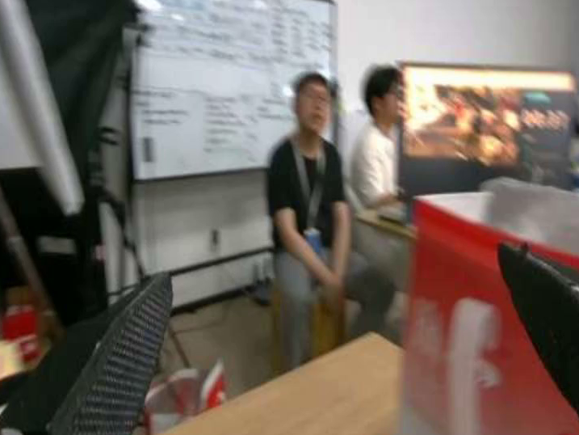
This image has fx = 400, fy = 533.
Where along the depth axis is the spot at pixel (161, 34), counting from the camera? Use metres.

2.23 metres

Where along the depth axis is the spot at pixel (140, 163), counting from the camera? Use metres.

2.25 metres

Where along the depth axis is the spot at pixel (123, 156), counting from the camera? Use metres.

2.18 metres

Where along the depth axis is the spot at pixel (287, 5), counting from the camera? Use metres.

2.70 metres

Where along the depth axis is the spot at pixel (572, 117), counting from the camera? Use metres.

1.36 metres

Where along the depth axis is the spot at pixel (286, 50), counting from the camera? Use metres.

2.72 metres

